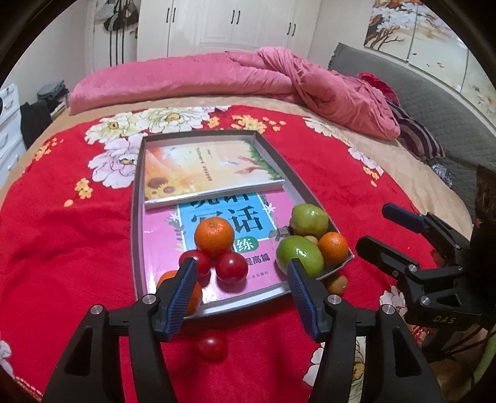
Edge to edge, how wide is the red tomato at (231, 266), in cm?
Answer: 3.0 centimetres
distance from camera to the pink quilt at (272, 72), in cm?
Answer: 64.7 centimetres
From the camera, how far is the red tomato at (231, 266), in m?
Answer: 0.168 metres
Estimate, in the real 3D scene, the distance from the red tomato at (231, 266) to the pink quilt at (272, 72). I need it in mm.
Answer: 812 millimetres
